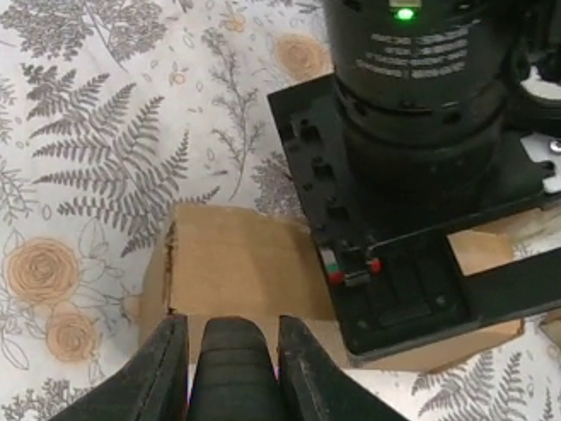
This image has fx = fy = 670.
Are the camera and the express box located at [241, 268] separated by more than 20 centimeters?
yes

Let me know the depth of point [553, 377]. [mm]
441 millimeters

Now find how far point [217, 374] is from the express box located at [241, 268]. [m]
0.179 meters

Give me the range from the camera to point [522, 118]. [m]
0.255 meters

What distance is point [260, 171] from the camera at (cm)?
43.7 centimeters

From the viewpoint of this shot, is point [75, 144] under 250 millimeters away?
no

